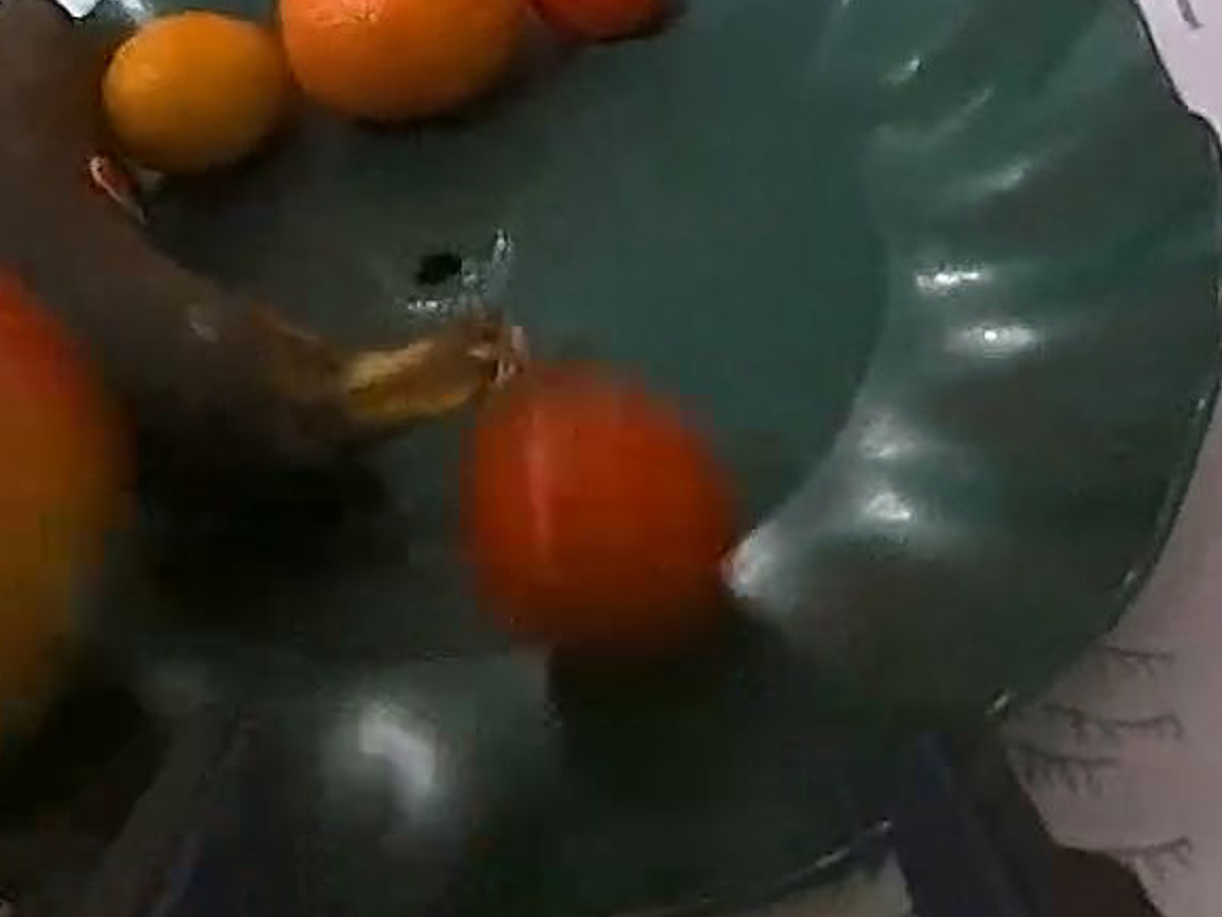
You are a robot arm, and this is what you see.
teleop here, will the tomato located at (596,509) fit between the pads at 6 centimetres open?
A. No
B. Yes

B

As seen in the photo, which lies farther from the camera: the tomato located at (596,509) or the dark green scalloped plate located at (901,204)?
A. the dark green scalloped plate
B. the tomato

A

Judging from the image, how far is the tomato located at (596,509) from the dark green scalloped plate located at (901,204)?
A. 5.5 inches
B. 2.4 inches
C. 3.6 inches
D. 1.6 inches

C

